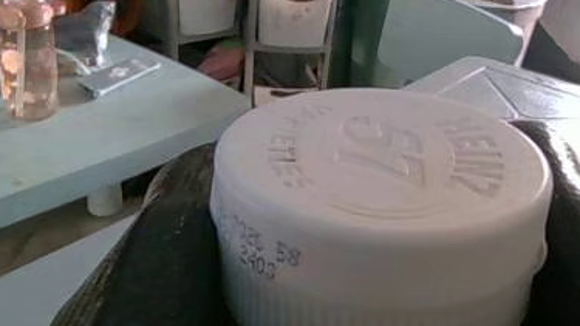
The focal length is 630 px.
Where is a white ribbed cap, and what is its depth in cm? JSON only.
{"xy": [379, 215], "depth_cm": 5.8}
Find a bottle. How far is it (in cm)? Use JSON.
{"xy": [22, 13], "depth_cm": 85.3}
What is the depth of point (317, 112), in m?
0.081
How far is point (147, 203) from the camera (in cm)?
7.4
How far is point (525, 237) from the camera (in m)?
0.061
